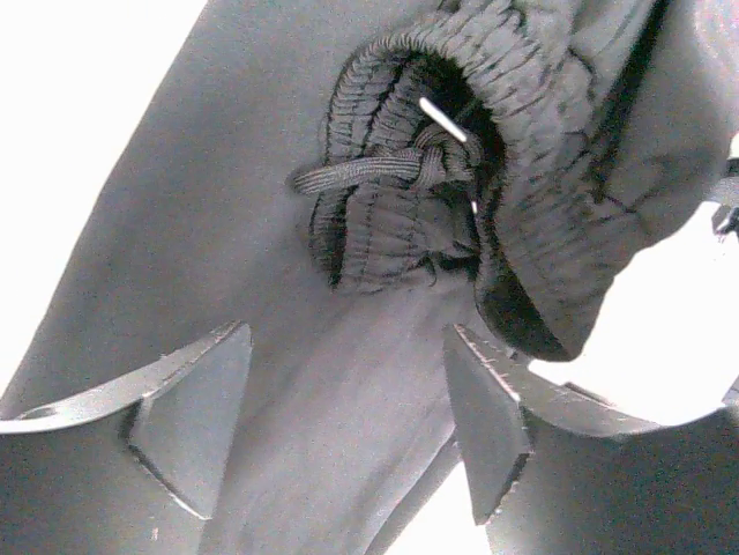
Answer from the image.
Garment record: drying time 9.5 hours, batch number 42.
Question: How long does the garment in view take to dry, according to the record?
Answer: According to the record, it takes 9.5 hours to dry.

Question: Which is nearer to us in this shot, the knotted woven drawstring seen at [370, 171] or the ribbed elastic waistband seen at [520, 104]?
Answer: The ribbed elastic waistband.

Question: What distance is the point at [149, 422] from the camera at (meters)? Round it.
Answer: 0.09 m.

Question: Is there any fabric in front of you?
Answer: Yes, there is dark grey fabric in front of you.

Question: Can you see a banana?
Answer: No, no banana in view.

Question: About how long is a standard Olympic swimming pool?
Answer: An Olympic swimming pool is 50 metres long.

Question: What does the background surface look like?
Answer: A plain, bright white surface

